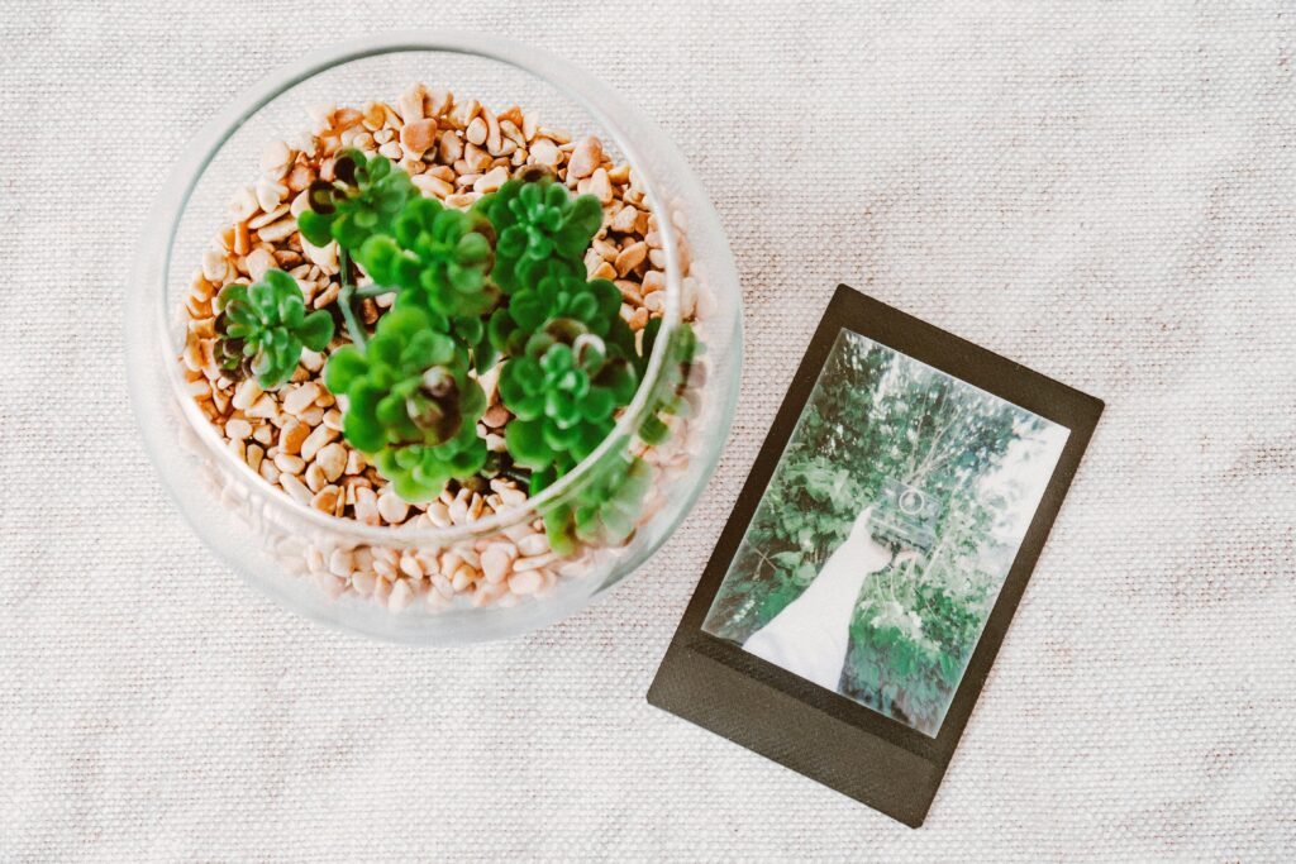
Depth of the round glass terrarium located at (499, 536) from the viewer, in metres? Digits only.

0.243

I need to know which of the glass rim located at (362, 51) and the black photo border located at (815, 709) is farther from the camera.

black photo border

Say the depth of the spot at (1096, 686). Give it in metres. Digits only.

0.302

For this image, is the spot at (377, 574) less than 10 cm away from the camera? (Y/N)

N

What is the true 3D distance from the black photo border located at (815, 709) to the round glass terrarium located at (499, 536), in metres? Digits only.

0.093

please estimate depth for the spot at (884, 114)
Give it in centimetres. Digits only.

31.2

